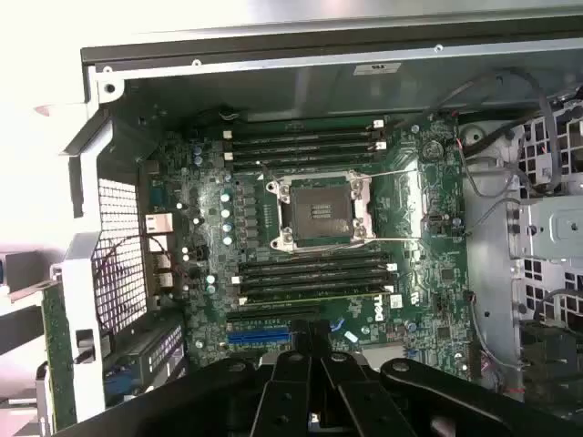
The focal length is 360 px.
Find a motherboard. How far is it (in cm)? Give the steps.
Pixel: (329, 218)
Endpoints: (155, 256), (464, 246)
Apparent size = √((464 - 155)² + (256 - 246)²) = 309 px
Physical size ≈ 30.5 cm
Depth = focal length × physical size / apparent size = 360 × 30.5 / 309 = 35.5 cm
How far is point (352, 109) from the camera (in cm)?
34.4
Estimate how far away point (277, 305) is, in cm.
35.7
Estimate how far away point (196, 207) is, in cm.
35.5
